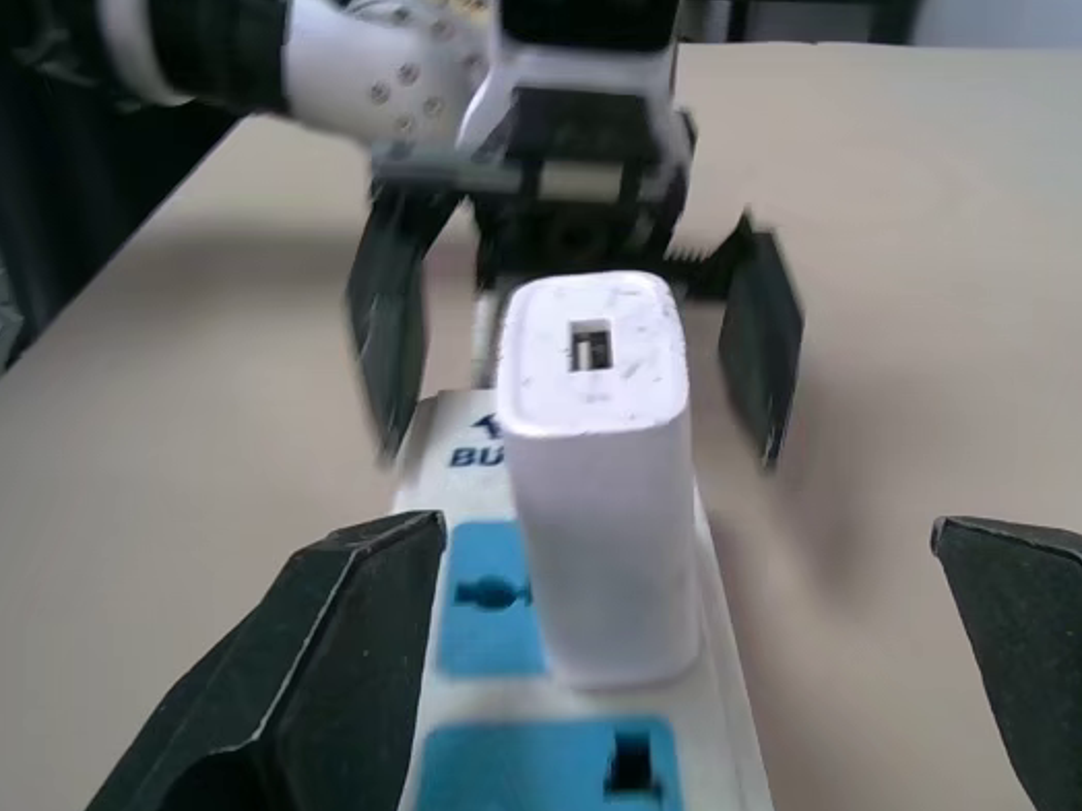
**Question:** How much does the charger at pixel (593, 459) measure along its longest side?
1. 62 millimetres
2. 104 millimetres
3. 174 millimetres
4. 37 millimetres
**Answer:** 1

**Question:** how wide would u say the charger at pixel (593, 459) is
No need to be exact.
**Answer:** 23 millimetres.

